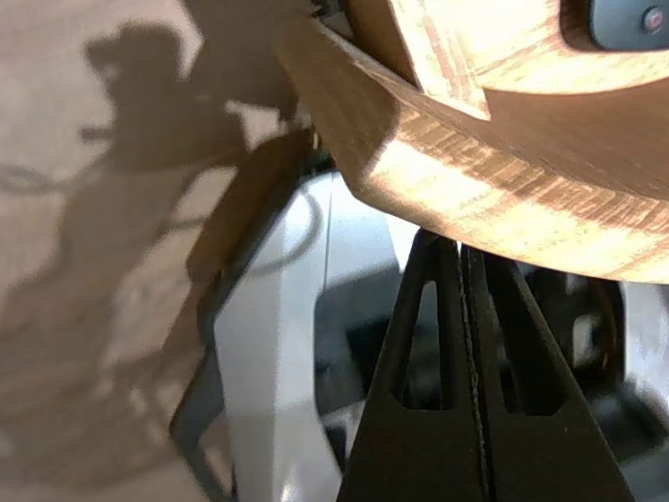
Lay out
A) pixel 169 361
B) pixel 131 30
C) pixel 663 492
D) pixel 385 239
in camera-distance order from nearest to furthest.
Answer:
pixel 663 492 < pixel 385 239 < pixel 131 30 < pixel 169 361

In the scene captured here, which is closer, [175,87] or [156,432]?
[175,87]

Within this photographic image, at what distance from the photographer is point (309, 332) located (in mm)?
513

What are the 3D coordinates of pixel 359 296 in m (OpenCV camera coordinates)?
(0.023, 0.039, 0.507)

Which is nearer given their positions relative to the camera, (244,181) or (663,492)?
(663,492)

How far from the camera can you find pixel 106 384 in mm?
811

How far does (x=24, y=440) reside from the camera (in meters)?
0.83

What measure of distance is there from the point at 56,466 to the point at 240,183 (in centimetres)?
48.7

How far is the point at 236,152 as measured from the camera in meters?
0.69

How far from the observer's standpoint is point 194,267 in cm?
75.4

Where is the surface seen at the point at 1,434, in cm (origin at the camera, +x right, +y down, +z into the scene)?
(-43.0, 24.0, 82.1)

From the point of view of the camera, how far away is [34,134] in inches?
25.86

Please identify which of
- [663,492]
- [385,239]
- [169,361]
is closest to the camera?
[663,492]

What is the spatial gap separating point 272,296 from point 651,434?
0.30 meters

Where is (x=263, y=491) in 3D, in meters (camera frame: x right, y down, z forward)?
(-0.069, 0.240, 0.595)

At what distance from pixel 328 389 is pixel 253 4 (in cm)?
40.7

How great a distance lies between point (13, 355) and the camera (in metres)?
0.77

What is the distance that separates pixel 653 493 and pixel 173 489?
76.5 centimetres

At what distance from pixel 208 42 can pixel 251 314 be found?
1.021ft

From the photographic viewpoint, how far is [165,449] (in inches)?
34.55

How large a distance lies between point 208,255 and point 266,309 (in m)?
0.27

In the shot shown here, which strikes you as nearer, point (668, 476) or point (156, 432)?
point (668, 476)

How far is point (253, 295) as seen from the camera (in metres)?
0.49
